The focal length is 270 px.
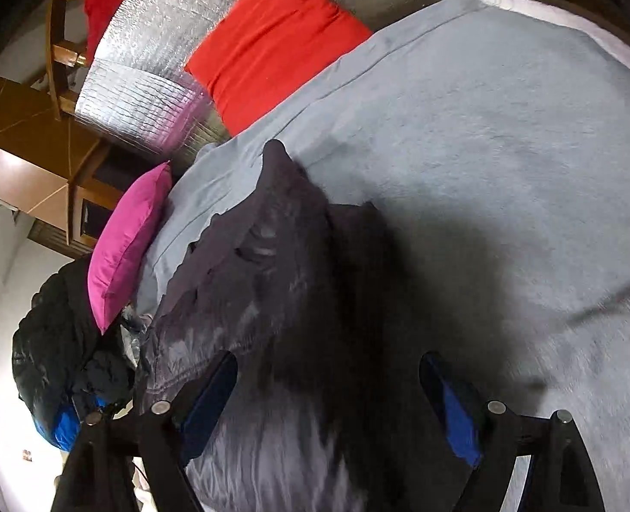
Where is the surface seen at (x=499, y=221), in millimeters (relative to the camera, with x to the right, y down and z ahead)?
(95, -20, 113)

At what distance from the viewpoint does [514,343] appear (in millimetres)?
87

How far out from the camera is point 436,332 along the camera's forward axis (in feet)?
0.382

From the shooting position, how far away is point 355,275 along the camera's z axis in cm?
13.9

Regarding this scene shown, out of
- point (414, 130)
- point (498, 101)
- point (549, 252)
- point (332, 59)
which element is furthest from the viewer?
point (332, 59)

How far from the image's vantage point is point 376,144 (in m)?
0.203

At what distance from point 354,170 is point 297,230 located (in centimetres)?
8.6

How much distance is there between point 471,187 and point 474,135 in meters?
0.044

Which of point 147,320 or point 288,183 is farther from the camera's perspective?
point 147,320

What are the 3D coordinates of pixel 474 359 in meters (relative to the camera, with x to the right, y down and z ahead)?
(0.072, 0.046, 0.098)

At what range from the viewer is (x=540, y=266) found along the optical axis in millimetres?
90

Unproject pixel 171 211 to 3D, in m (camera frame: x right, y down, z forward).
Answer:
(-0.312, -0.102, 0.513)

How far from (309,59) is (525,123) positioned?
0.476 meters

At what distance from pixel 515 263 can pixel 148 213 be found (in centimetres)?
59.0

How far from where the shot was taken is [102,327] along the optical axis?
20.48 inches

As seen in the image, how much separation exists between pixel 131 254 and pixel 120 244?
0.045 metres

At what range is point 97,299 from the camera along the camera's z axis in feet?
1.659

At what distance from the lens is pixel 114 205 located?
0.736 metres

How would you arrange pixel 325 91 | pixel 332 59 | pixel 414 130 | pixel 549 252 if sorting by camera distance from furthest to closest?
pixel 332 59
pixel 325 91
pixel 414 130
pixel 549 252

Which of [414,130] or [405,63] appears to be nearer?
[414,130]

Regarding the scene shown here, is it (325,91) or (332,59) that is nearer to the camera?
(325,91)

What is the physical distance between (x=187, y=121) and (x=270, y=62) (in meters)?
0.428

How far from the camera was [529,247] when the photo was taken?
0.097 meters
